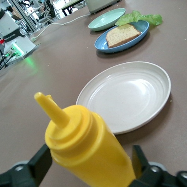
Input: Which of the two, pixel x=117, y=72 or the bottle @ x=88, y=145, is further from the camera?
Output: pixel x=117, y=72
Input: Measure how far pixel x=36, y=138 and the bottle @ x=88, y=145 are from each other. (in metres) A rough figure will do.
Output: 0.29
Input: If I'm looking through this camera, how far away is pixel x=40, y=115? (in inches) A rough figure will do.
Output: 16
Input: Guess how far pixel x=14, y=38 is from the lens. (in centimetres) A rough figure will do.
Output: 97
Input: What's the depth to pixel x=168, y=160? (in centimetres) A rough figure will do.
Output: 20
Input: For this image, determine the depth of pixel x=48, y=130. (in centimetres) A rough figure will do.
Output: 11
